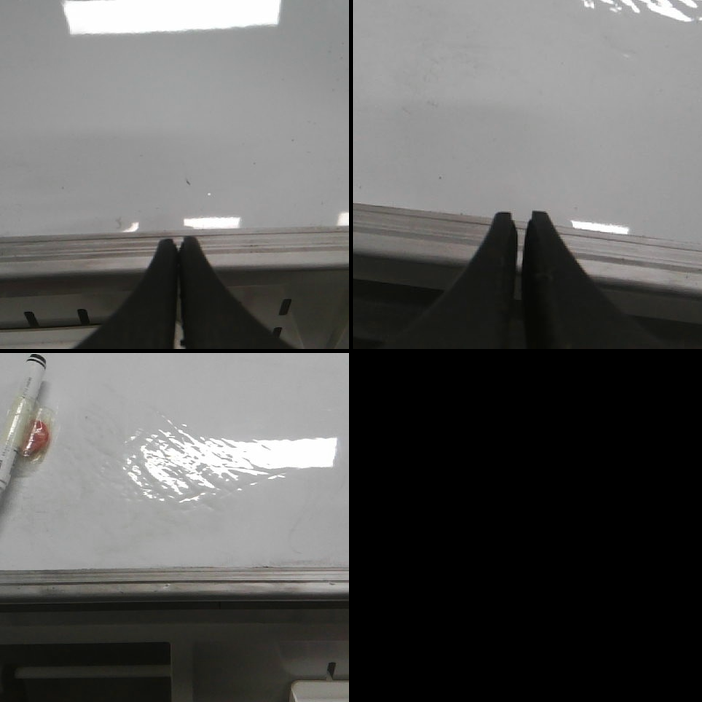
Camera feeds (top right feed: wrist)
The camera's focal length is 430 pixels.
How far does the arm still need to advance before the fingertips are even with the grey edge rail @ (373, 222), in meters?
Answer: 0.059 meters
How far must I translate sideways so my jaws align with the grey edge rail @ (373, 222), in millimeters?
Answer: 61 millimeters left
